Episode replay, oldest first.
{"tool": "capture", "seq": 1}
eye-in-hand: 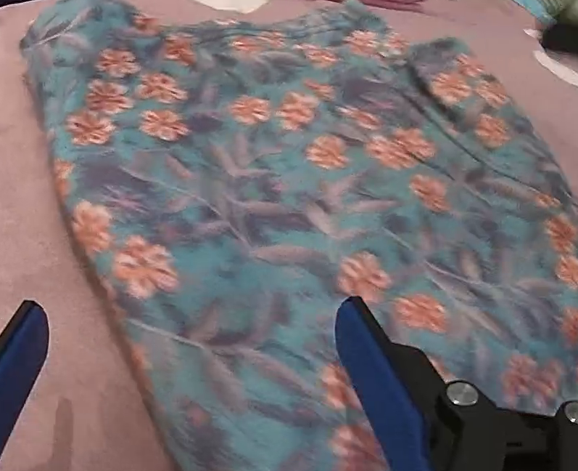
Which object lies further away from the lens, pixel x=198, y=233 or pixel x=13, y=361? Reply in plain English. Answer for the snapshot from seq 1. Comparing pixel x=13, y=361 and pixel x=198, y=233, the more distant object is pixel x=198, y=233.
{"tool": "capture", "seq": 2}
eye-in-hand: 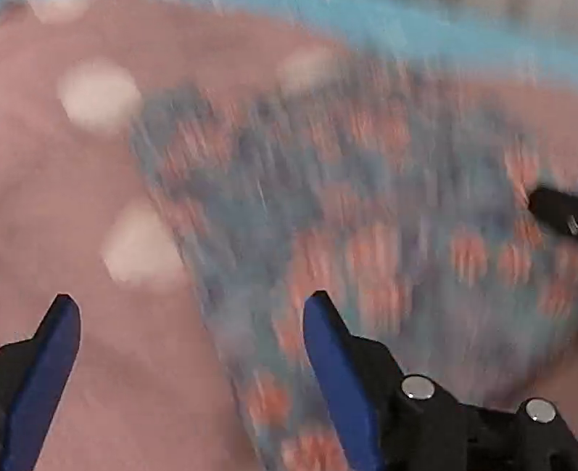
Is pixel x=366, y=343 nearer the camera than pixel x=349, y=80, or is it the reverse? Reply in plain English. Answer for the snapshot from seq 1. When pixel x=366, y=343 and pixel x=349, y=80 are compared by distance to the camera, the closer is pixel x=366, y=343.
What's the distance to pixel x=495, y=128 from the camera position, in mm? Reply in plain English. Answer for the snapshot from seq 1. From the lens, pixel x=495, y=128 is about 218 millimetres away.
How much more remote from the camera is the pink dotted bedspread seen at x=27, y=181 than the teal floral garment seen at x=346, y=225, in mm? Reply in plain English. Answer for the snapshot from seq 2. The range offset of the pink dotted bedspread seen at x=27, y=181 beyond the teal floral garment seen at x=346, y=225 is 101 millimetres.
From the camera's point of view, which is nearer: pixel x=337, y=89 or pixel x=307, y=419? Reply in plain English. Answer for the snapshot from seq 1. From the camera's viewpoint, the closer of pixel x=337, y=89 and pixel x=307, y=419 is pixel x=307, y=419.
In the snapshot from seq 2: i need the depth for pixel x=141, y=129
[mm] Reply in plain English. The distance from the camera to pixel x=141, y=129 is 325 millimetres.
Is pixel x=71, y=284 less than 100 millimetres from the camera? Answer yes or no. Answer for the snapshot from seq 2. no
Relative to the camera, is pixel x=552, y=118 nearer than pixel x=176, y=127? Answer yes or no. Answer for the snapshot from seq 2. yes
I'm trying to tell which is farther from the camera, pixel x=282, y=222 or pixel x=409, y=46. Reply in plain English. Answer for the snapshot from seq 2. When pixel x=282, y=222 and pixel x=409, y=46 are compared by camera distance, the farther is pixel x=409, y=46.
